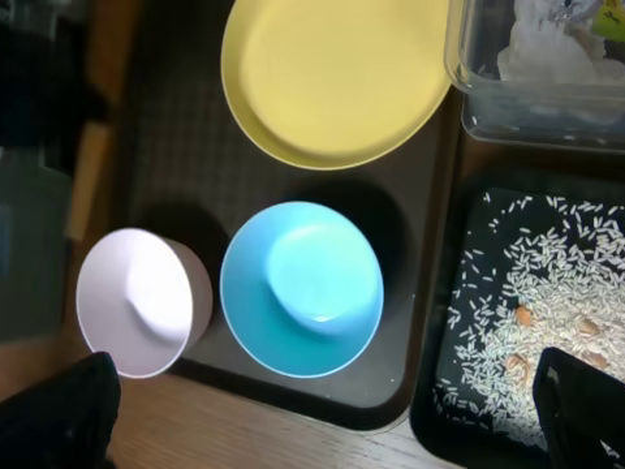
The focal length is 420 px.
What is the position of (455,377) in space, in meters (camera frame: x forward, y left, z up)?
(0.293, -0.100, -0.100)

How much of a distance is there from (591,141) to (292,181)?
8.15 inches

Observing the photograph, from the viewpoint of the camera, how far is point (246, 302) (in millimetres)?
318

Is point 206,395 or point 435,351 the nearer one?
point 435,351

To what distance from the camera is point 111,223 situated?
0.41m

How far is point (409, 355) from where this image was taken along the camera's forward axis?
0.30 meters

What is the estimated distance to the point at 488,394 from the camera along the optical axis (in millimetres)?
285

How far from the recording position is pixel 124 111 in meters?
0.40

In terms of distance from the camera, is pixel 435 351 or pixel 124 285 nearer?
pixel 435 351

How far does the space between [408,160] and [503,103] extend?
0.07 metres

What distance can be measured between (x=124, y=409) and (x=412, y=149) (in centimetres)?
35.3

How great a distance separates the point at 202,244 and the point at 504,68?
26.5 centimetres

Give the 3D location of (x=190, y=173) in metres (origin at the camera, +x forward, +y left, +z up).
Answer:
(0.374, 0.107, 0.053)

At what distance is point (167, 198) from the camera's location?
1.255ft

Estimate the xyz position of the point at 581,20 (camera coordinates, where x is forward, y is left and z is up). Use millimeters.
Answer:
(219, -142, 113)

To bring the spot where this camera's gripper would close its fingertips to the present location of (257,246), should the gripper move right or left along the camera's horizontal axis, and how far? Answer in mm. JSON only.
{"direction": "left", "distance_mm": 43}

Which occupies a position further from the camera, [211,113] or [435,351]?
[211,113]

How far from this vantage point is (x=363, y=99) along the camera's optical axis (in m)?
0.32

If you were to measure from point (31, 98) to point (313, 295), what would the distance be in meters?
0.22

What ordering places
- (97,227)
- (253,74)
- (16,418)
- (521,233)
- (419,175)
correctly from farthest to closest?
(97,227), (253,74), (419,175), (521,233), (16,418)

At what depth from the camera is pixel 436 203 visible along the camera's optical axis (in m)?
0.30

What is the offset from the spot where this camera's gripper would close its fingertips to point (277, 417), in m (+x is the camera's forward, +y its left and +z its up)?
(0.247, 0.029, -0.114)

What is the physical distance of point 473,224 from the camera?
0.29 meters

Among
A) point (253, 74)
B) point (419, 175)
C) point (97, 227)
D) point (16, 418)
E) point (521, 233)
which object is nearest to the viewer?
point (16, 418)

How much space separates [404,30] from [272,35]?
10.6 cm

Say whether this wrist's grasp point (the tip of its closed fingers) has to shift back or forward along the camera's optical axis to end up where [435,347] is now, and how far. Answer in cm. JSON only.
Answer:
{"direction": "forward", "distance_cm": 20.1}

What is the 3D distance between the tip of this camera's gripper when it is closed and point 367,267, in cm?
21.3
